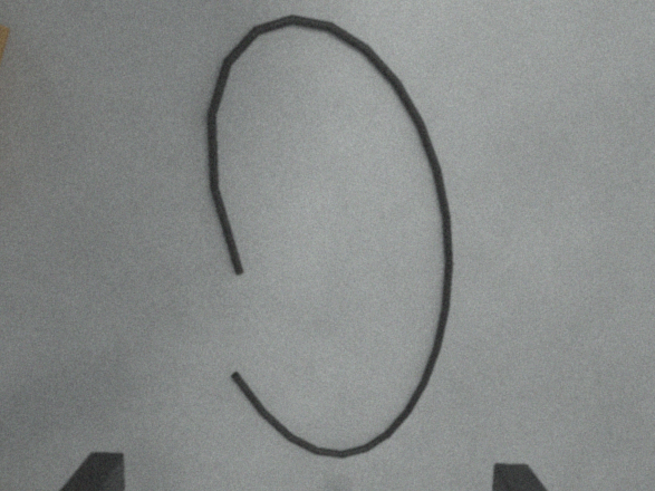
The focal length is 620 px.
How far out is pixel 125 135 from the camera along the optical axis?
11.33 inches

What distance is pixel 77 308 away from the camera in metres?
0.31

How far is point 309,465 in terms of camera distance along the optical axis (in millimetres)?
372

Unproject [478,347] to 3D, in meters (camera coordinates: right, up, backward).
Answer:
(0.090, -0.062, -0.377)

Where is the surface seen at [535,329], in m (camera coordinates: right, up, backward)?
(0.126, -0.051, -0.384)

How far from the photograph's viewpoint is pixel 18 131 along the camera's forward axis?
0.28m

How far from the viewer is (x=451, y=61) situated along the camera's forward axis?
1.044ft

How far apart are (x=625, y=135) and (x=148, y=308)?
0.28m

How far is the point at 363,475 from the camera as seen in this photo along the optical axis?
1.262 feet

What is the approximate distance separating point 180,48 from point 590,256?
10.36 inches

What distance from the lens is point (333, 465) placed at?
1.235 feet

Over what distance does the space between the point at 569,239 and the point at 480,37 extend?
131 millimetres

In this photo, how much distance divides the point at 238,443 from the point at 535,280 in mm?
199

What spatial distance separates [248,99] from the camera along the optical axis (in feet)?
0.98

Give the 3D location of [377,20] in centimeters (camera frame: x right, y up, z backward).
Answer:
(2.4, 11.0, -30.2)

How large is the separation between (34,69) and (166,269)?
112 millimetres

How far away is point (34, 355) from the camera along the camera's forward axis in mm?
308
